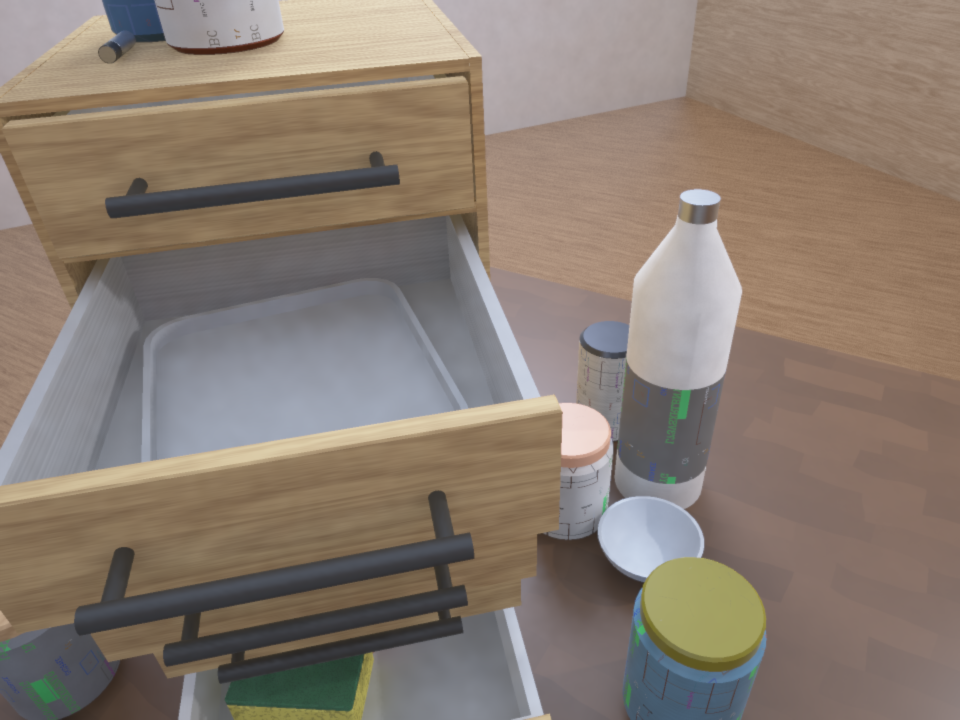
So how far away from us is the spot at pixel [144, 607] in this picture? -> 26.5 cm
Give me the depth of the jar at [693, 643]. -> 44.4 cm
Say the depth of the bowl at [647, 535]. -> 66.6 cm
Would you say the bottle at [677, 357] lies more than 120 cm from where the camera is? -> no
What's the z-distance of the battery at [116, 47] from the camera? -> 42.6 cm
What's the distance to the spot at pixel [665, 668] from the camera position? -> 45.3 cm
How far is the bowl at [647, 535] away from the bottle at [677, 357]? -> 18.8 cm
